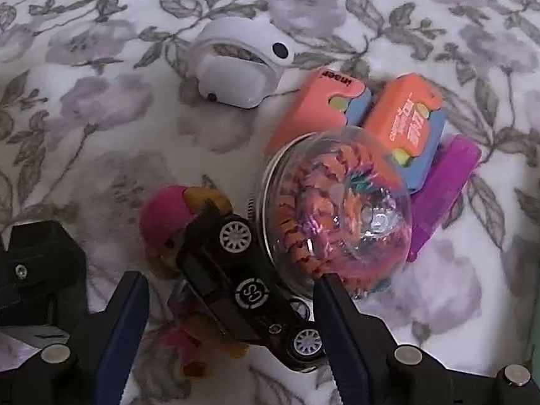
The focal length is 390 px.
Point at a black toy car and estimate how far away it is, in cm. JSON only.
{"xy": [225, 264], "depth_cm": 12.1}
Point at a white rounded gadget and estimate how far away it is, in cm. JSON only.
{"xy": [228, 79], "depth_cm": 22.1}
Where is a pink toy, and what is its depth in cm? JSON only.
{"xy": [456, 159], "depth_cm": 18.1}
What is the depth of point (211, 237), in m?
0.122
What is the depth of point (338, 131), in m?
0.145
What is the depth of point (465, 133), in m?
0.197
